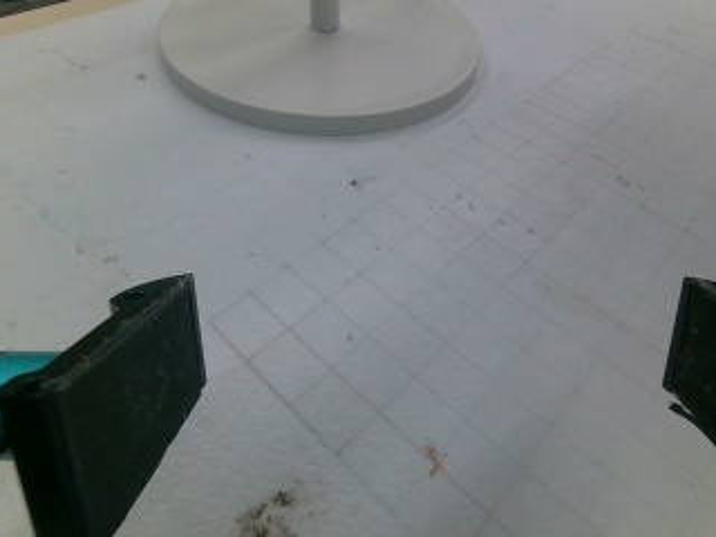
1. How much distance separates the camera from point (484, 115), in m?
0.287m
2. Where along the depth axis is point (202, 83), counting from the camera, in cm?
27.3cm
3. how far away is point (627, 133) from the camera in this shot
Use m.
0.284m
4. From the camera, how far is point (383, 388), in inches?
6.9in
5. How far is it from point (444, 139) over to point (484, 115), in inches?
1.5in
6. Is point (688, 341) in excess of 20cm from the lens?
No
